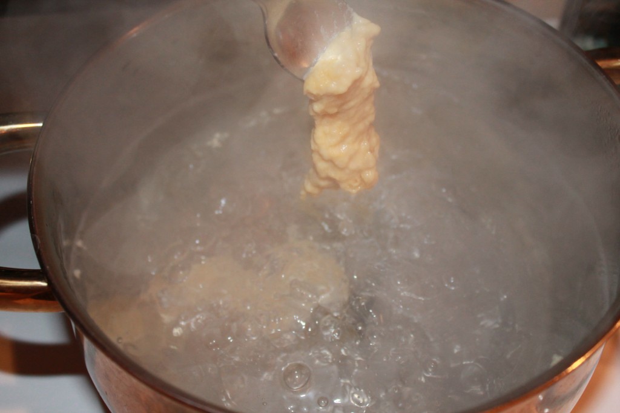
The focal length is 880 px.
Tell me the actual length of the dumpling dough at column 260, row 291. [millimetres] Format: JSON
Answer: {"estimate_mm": 78}
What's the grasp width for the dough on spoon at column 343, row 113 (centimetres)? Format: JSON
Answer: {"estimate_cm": 2.4}
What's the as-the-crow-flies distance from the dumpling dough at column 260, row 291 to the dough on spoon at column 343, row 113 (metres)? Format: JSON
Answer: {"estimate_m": 0.083}
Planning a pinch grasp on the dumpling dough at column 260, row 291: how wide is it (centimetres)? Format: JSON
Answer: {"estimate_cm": 3.4}
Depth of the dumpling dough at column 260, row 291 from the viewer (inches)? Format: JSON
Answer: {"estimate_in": 14.3}
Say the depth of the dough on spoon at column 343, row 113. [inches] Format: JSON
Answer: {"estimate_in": 13.2}
